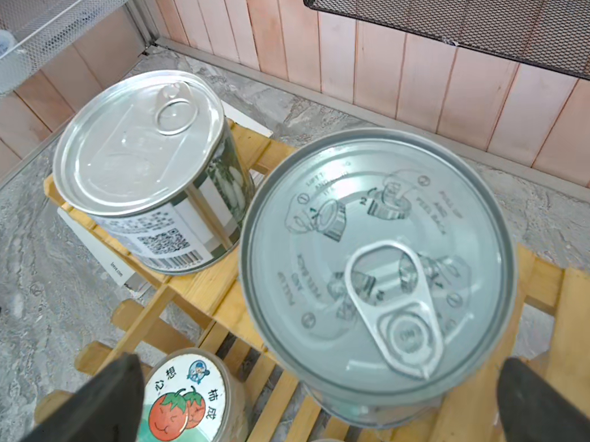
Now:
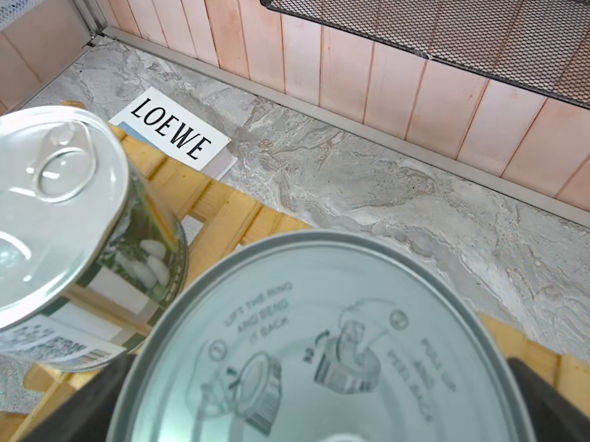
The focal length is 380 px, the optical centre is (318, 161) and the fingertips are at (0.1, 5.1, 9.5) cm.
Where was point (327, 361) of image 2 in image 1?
[375, 203]
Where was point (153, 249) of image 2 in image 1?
[236, 176]
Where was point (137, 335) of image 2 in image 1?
[222, 246]
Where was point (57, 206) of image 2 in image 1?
[172, 137]
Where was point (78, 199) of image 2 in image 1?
[187, 132]
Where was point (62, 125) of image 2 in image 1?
[170, 85]
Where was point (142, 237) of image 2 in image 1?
[230, 164]
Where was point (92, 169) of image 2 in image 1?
[195, 113]
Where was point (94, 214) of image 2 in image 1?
[200, 141]
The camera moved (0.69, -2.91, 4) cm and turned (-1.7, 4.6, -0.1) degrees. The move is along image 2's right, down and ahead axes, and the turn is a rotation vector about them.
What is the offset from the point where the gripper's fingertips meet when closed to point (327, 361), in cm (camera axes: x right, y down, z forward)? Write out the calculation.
Same point in image 1: (375, 203)
Lens distortion: small
Without the rotation = (375, 203) rotated by (1.7, -4.6, 0.1) degrees = (344, 191)
Parallax in y = 191 - 361 = -170 px
Pixels from centre = 191 - 161 = 30 px
Depth = (focal length * move down - pixels from centre * move ahead) / parallax = (380 * (-2.91) - 30 * 4) / (-170) = (-1105.8 - 120) / (-170) = -1225.8 / (-170) = 7.2 cm
Right of the camera: about 0.2 cm
Down from the camera: about 3.6 cm
From the fingertips = (right, down, depth) - fingertips = (0.2, 3.6, 7.2) - (0.1, 5.1, 9.5) = (0.1, -1.5, -2.3) cm
Between the fingers? no
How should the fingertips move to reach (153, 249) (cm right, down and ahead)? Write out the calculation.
Same point in image 1: (236, 176)
Lens distortion: small
Without the rotation = (236, 176) rotated by (1.7, -4.6, 0.1) degrees = (203, 165)
Parallax in y = 165 - 249 = -84 px
Pixels from centre = 165 - 161 = 4 px
Depth = (focal length * move down - pixels from centre * move ahead) / parallax = (380 * (-2.91) - 4 * 4) / (-84) = (-1105.8 - 16) / (-84) = -1121.8 / (-84) = 13.4 cm
Right of the camera: about -5.8 cm
Down from the camera: about 2.9 cm
From the fingertips = (right, down, depth) - fingertips = (-5.8, 2.9, 13.4) - (0.1, 5.1, 9.5) = (-5.9, -2.2, 3.9) cm
Between the fingers? no
